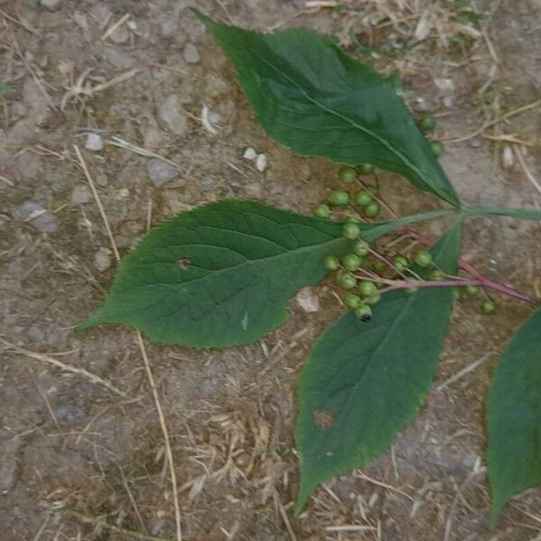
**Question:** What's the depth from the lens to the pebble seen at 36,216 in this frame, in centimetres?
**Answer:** 36.6

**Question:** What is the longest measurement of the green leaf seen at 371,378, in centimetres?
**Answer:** 9.8

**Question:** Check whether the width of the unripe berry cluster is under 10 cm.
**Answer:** yes

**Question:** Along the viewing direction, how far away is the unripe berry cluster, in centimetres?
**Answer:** 36.3

